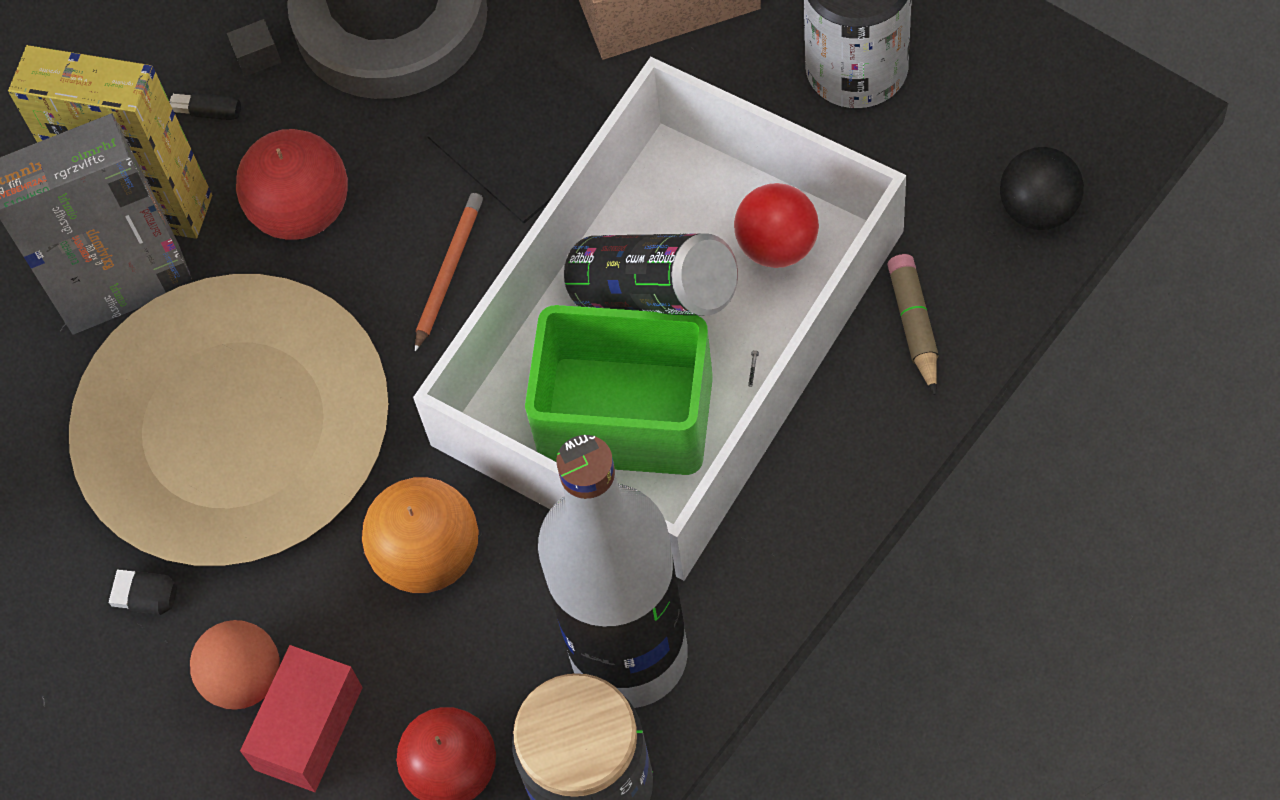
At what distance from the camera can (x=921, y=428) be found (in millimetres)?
1592

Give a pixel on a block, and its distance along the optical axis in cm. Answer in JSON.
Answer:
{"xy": [302, 718], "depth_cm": 149.3}

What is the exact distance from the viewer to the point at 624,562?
133.8cm

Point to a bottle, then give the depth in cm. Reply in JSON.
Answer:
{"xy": [612, 577], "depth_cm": 134.2}

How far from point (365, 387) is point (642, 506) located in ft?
1.103

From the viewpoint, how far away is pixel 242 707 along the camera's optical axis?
1516mm

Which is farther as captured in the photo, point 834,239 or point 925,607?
point 925,607

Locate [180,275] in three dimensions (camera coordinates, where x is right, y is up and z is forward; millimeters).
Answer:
(-321, 87, 1664)

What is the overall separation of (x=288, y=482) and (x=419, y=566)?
142 mm

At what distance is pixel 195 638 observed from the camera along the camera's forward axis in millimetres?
1566

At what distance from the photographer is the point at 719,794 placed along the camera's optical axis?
2135mm

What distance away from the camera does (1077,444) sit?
225.8 cm

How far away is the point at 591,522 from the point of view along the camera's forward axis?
130.6 cm

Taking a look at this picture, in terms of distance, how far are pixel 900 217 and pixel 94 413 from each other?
568 millimetres

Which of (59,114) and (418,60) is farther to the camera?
(418,60)

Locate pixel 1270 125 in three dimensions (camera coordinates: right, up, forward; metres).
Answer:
(0.634, 0.276, 2.393)

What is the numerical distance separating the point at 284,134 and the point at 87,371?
0.213m

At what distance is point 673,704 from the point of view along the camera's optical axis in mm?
1521
